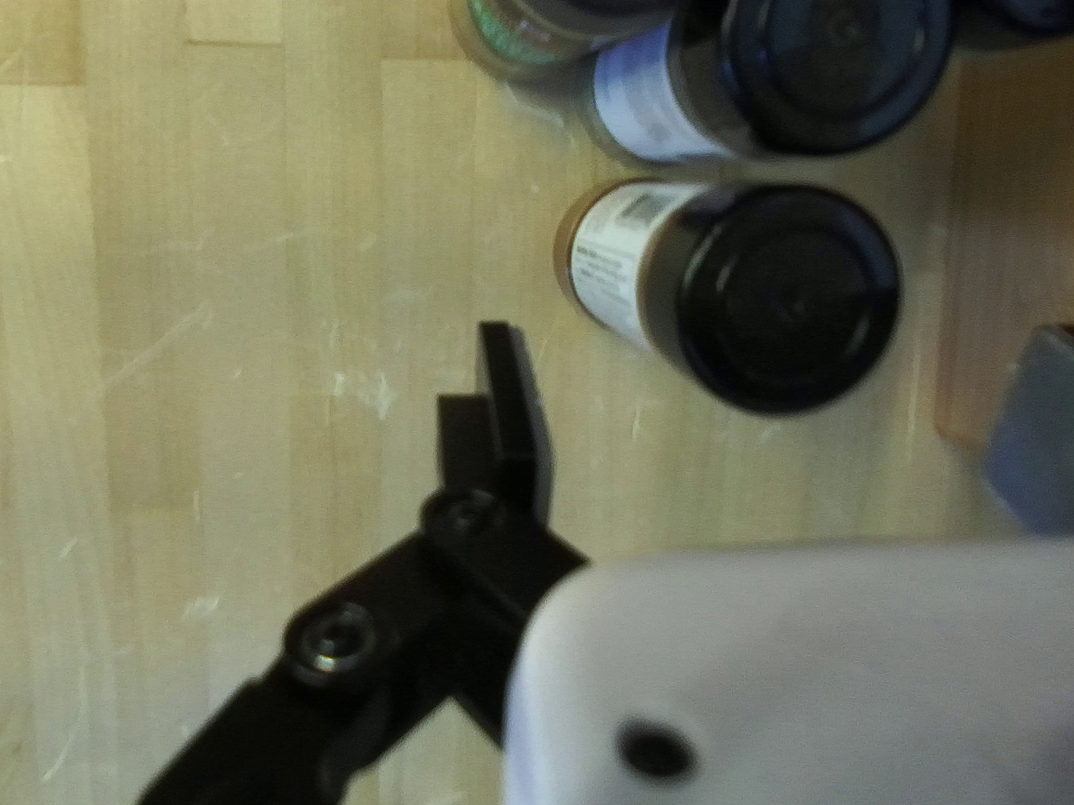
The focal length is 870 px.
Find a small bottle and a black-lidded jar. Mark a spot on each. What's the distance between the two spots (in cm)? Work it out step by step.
Small bottle: pixel (738, 277), depth ~ 16.4 cm
Black-lidded jar: pixel (792, 66), depth ~ 15.6 cm
Offset in the image plane ~ 3.8 cm
Depth offset = 16.4 - 15.6 = 0.8 cm
Straight-line distance = sqrt(offset in the image plane**2 + depth offset**2) = sqrt(3.8**2 + 0.8**2) = 3.9 cm
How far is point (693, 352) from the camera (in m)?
0.167
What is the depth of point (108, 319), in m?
0.262
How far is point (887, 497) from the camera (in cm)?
29.1
